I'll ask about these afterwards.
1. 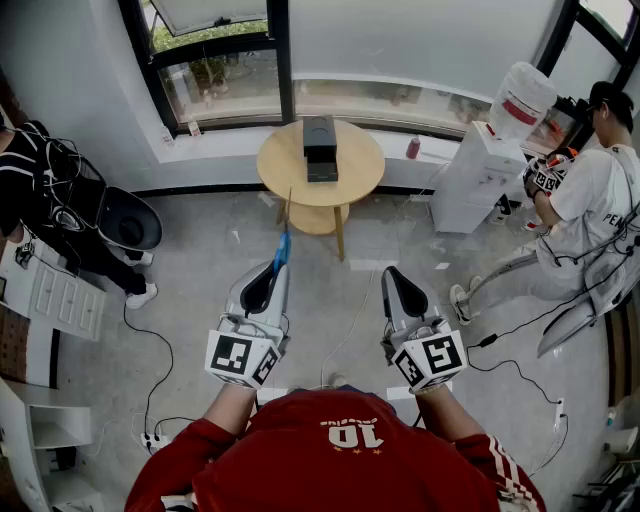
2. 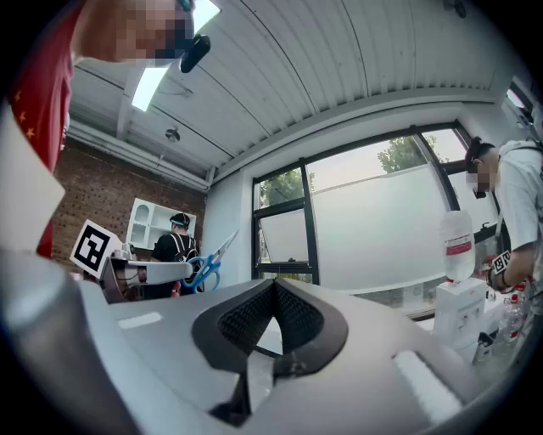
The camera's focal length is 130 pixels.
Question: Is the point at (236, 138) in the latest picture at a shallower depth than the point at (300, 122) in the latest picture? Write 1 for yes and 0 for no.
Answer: 0

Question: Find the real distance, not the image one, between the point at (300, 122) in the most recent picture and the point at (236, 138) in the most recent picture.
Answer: 0.94 meters.

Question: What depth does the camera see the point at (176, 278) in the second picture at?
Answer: 0.15 meters.

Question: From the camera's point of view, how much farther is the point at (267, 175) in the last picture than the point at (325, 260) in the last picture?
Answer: 0.75 meters.

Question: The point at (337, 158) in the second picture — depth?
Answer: 1.51 meters.

